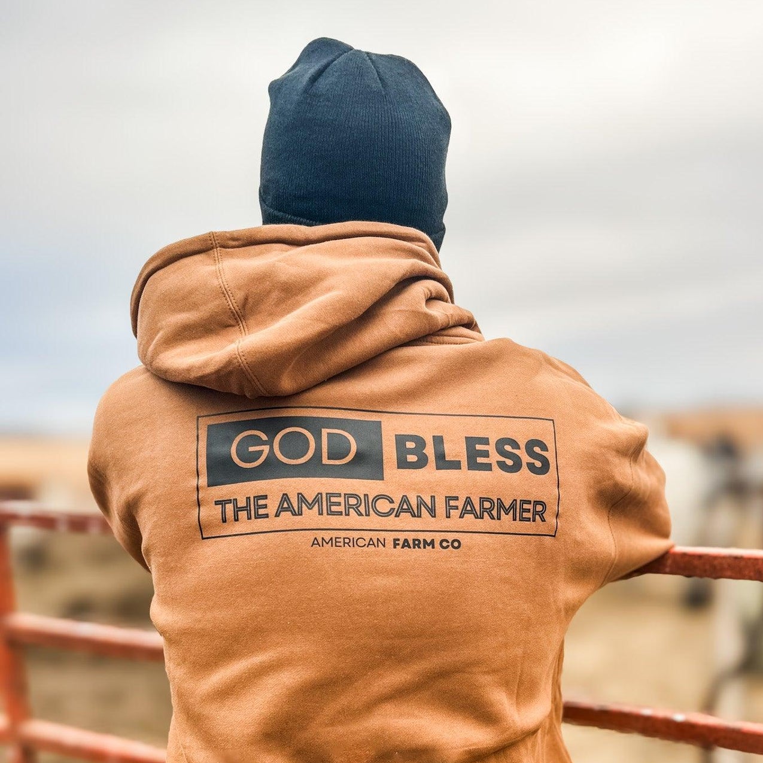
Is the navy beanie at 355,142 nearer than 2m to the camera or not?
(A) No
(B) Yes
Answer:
(B)
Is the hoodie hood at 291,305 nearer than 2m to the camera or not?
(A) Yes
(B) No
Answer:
(A)
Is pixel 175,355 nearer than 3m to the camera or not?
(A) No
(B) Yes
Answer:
(B)
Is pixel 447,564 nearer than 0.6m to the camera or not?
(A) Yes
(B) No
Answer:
(B)
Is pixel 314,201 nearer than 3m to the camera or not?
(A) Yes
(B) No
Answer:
(A)
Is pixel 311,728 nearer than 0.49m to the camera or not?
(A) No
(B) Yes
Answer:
(A)
